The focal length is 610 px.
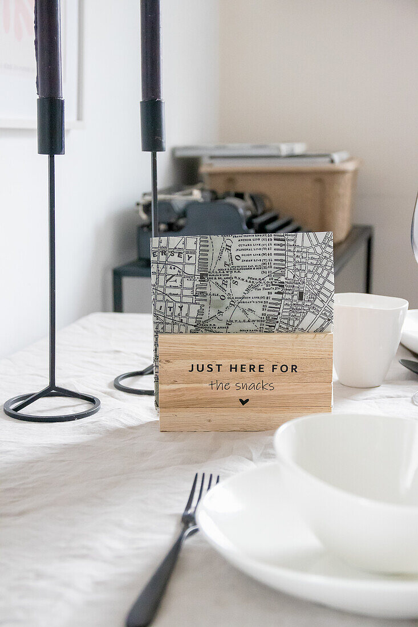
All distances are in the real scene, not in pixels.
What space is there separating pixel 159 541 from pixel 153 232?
38 cm

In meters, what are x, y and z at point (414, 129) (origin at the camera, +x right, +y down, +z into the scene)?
(0.75, -0.67, 2.23)

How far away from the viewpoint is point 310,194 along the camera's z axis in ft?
6.31

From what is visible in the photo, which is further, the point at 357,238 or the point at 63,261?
the point at 357,238

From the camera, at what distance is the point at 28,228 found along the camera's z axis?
113cm

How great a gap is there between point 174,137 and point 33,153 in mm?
917

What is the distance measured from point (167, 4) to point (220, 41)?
61 centimetres

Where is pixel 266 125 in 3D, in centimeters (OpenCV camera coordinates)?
(22, -74, 240)

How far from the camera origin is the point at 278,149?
1.87 meters

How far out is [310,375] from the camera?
586mm

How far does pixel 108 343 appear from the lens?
3.00 feet

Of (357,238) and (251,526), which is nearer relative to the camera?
(251,526)

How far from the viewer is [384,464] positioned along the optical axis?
0.37 m

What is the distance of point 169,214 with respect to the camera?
4.84 ft

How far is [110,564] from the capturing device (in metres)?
0.37

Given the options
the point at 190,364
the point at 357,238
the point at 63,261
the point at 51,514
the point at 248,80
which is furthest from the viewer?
the point at 248,80

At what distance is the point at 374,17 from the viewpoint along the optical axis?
2211mm

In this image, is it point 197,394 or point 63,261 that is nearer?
point 197,394

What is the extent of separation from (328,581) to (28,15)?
3.51ft

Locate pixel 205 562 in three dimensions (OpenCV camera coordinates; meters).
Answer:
(0.00, 0.15, 0.37)

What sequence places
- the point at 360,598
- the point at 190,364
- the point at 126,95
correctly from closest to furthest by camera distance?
the point at 360,598, the point at 190,364, the point at 126,95

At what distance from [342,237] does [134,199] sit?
27.6 inches

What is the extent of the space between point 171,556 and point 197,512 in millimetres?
31
